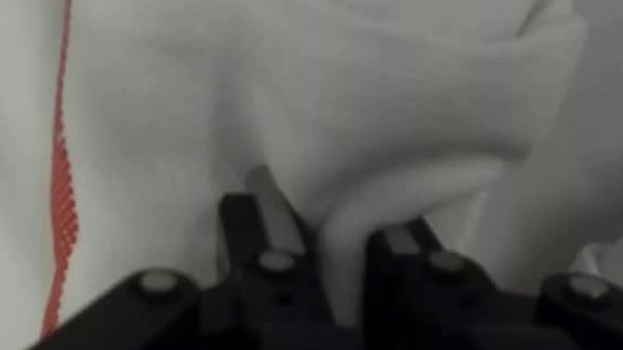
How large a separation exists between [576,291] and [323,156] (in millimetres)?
48

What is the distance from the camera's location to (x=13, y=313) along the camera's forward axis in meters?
0.21

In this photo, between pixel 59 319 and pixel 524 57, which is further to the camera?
pixel 59 319

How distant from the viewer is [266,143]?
160 mm

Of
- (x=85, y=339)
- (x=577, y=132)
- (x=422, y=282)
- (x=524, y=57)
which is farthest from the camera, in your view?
(x=577, y=132)

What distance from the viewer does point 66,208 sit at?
0.18 metres

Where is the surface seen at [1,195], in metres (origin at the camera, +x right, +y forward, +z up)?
(-0.078, 0.196, -0.005)

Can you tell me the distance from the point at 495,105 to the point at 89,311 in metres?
0.08

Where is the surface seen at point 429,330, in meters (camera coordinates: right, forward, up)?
(0.016, 0.123, -0.022)

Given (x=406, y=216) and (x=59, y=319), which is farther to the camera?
(x=59, y=319)

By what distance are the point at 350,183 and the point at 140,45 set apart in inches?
2.00

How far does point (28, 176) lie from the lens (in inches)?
7.67

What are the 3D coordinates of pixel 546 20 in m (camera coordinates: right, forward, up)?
(0.043, 0.165, 0.029)

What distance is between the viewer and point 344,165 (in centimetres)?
15.5

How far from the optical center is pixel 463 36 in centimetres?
15.8

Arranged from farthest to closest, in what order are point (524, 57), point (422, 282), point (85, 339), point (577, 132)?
point (577, 132) > point (524, 57) > point (422, 282) > point (85, 339)

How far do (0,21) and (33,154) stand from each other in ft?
0.11

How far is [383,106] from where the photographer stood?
0.15m

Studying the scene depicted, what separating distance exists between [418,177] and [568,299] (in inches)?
1.41

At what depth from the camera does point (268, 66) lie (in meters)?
0.16

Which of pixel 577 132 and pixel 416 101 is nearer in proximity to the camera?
pixel 416 101

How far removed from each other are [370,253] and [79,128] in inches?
2.75

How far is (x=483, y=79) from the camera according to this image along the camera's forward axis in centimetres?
15.2
